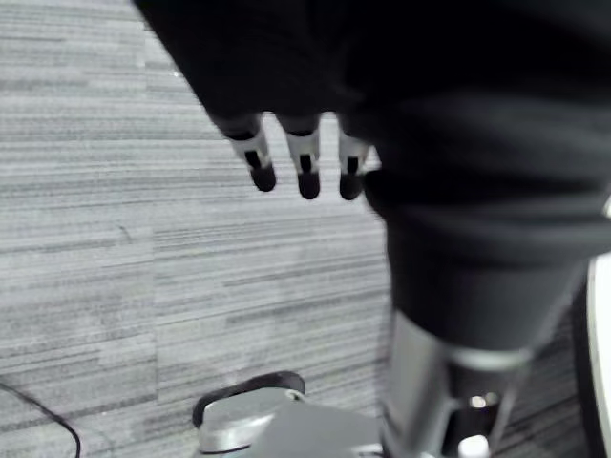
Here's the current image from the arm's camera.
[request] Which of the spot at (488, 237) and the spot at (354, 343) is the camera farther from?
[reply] The spot at (354, 343)
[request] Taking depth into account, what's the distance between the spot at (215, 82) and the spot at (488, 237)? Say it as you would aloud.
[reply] Seventy-five millimetres
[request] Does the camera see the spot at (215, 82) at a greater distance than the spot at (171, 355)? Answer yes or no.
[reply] No
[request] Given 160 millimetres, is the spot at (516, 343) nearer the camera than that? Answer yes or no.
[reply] Yes
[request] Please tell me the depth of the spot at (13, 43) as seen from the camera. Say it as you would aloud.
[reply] Five hundred twenty-three millimetres
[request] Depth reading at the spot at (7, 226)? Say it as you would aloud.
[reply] Four hundred forty-four millimetres
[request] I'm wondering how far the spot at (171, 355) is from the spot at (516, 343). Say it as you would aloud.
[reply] Four hundred ninety-seven millimetres
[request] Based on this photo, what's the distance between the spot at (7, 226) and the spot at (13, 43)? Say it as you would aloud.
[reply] Three hundred sixty-five millimetres
